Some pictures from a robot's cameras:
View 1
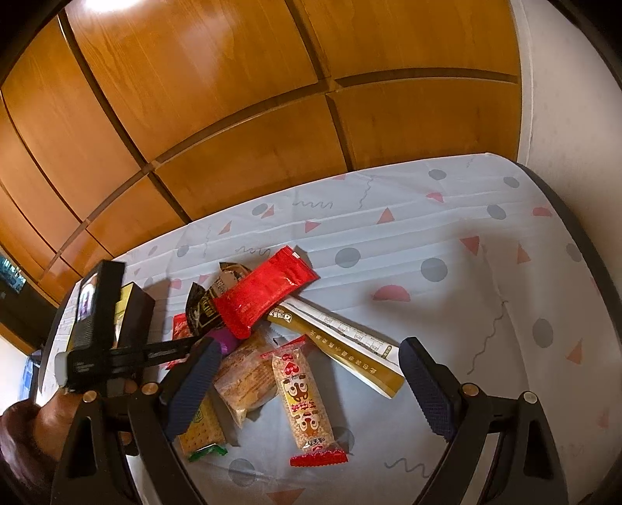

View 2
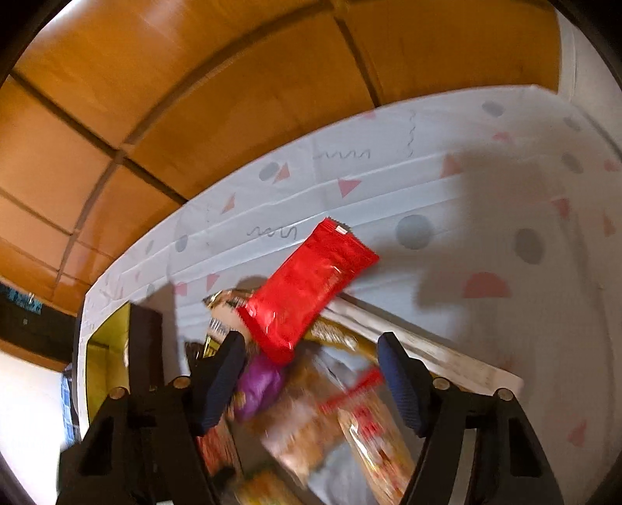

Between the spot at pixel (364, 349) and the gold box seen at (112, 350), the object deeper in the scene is the gold box seen at (112, 350).
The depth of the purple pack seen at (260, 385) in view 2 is 14.7 cm.
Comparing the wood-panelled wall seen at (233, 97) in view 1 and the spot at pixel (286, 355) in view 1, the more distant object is the wood-panelled wall seen at (233, 97) in view 1.
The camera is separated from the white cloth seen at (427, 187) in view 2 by 18.6 cm.
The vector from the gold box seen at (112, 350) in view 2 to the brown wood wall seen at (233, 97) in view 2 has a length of 49.7 cm.
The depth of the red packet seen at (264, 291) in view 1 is 25.8 cm.
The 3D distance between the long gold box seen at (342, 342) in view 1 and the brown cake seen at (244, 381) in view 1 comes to 10.0 cm.
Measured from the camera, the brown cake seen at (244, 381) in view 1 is 20.5 cm away.
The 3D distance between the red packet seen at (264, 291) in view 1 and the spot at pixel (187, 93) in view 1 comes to 35.5 cm.
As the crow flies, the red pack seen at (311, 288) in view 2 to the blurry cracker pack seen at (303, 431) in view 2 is 10.5 cm.
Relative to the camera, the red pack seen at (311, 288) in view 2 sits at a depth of 17.5 cm.
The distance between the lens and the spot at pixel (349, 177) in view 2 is 22.8 cm.
